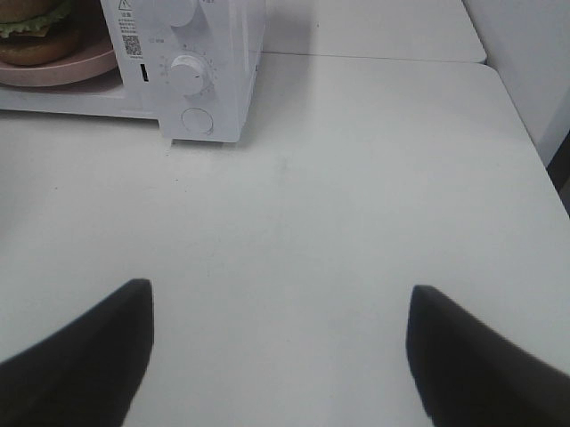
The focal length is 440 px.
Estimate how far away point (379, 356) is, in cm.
35.9
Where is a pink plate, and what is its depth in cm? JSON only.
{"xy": [93, 58], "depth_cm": 50.7}
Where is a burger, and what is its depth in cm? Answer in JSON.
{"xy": [38, 35], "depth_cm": 51.1}
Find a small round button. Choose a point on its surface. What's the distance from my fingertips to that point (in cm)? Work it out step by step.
Where the fingertips would meet: pixel (286, 313), depth: about 12.0 cm
Small round button: pixel (197, 120), depth: about 49.4 cm
Ahead = object depth - fingertip depth = 49.4 - 12.0 = 37.4 cm
Right of the fingertips: about -9.9 cm
Down from the fingertips: about -11.7 cm
Straight-line distance = sqrt(ahead^2 + right^2 + down^2) = sqrt(37.4^2 + (-9.9)^2 + (-11.7)^2) = 40.4 cm
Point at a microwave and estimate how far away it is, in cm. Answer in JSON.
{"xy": [183, 60], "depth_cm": 43.4}
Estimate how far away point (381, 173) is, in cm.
50.1
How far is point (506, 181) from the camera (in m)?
0.491
